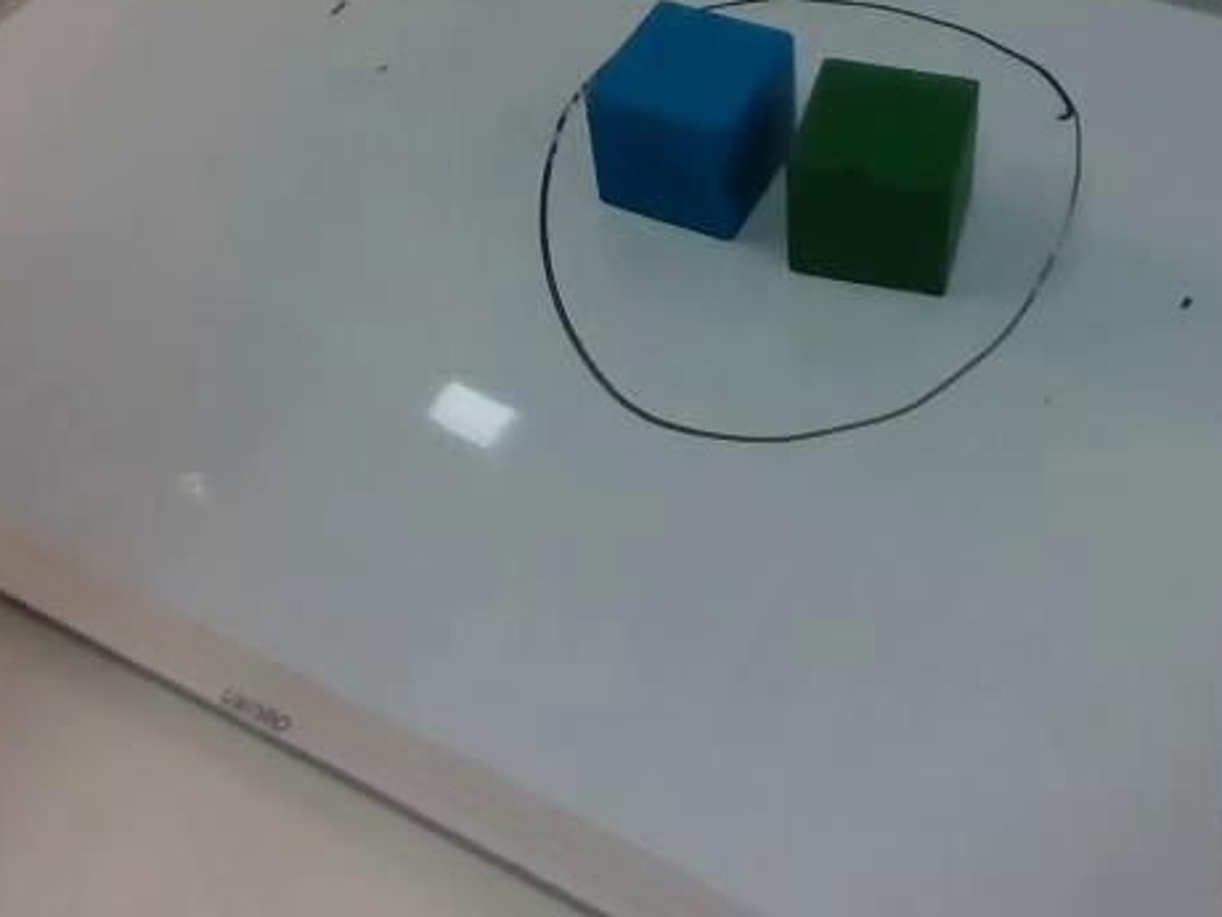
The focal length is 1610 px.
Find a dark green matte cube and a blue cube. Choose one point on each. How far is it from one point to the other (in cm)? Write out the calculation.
Dark green matte cube: pixel (886, 147), depth ≈ 47.6 cm
Blue cube: pixel (690, 102), depth ≈ 49.2 cm
Offset across the image ≈ 6.0 cm
Depth offset = 49.2 − 47.6 = 1.6 cm
Straight-line distance = √(offset across the image² + depth offset²) = √(6.0² + 1.6²) = 6.2 cm
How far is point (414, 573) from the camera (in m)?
0.445
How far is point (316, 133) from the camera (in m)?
0.569
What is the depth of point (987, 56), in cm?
58.0
